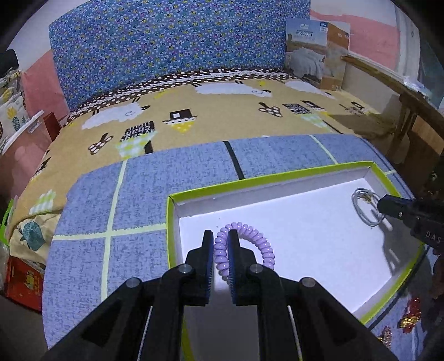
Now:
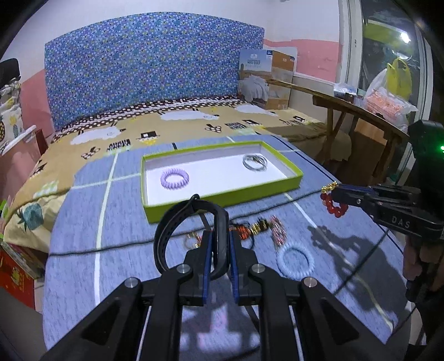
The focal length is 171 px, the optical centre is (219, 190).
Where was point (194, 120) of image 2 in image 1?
[242, 96]
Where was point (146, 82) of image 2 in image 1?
[175, 49]
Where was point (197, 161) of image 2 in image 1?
[283, 198]
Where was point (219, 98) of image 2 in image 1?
[264, 71]
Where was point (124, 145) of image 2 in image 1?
[145, 131]
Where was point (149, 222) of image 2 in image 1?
out of view
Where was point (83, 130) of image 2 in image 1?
[99, 108]
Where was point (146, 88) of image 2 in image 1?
[176, 57]
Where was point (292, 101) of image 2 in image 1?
[345, 82]
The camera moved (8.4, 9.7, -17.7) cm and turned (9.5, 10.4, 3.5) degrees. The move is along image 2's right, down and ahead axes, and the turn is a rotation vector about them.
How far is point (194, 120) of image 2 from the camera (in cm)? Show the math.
In image 1: (242, 96)
Lens distortion: too large to triangulate
Depth ≈ 84.1 cm
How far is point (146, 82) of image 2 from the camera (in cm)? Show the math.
In image 1: (175, 49)
Lens distortion: too large to triangulate
Depth ≈ 103.0 cm
